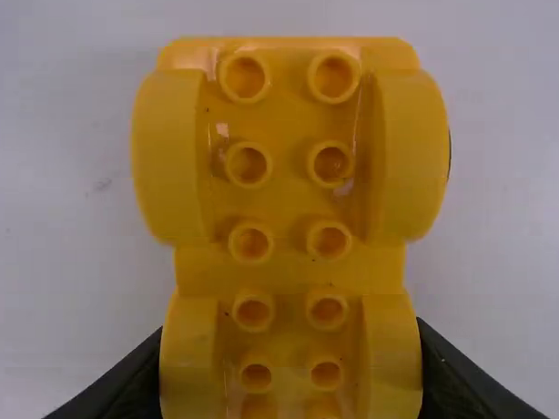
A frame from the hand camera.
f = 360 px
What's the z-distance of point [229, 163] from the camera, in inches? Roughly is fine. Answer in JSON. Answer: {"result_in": 3}
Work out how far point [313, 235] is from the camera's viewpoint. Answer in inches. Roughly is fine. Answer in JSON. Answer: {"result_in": 3}
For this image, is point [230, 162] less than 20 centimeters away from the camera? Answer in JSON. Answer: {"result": true}
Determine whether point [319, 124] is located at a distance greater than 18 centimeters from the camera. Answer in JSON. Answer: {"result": false}
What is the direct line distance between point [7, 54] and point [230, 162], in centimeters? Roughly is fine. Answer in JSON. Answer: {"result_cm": 9}
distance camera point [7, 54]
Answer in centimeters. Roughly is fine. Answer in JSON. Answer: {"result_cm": 11}
